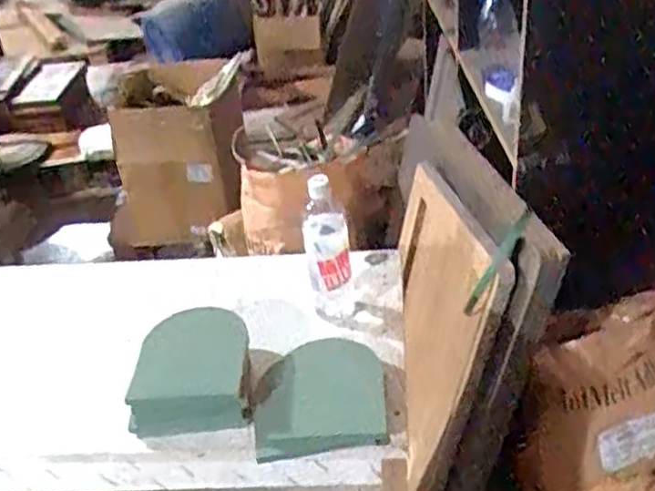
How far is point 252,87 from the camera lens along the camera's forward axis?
270.9 centimetres

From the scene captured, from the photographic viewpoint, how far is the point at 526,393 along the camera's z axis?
1.383m

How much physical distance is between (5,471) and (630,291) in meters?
1.206

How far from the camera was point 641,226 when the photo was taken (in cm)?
135.3

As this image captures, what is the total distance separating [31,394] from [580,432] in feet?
3.445

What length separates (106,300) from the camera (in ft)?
4.226

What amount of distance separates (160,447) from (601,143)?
920 millimetres

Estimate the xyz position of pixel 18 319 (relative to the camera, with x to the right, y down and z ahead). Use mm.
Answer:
(-564, 135, 1305)

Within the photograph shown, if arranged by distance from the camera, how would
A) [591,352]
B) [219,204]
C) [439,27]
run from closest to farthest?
[591,352]
[439,27]
[219,204]

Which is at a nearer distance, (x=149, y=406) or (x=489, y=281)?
(x=149, y=406)

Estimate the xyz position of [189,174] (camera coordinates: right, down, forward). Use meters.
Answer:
(-0.451, -0.233, 2.343)

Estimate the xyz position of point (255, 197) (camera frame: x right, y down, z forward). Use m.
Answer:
(-0.172, -0.115, 1.708)

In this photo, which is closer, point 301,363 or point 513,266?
point 301,363

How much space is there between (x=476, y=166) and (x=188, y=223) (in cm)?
128.4

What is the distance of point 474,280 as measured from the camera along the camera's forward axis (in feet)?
4.165

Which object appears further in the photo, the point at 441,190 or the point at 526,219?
the point at 441,190

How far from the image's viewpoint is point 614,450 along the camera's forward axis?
1394 millimetres

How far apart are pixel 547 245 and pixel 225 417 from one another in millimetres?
593

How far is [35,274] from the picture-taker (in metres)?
1.281

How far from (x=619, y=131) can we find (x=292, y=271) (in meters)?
0.648

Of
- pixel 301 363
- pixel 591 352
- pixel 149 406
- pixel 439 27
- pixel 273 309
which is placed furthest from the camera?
pixel 439 27

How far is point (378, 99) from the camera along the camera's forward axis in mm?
2101

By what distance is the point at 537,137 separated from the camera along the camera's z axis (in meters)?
1.273
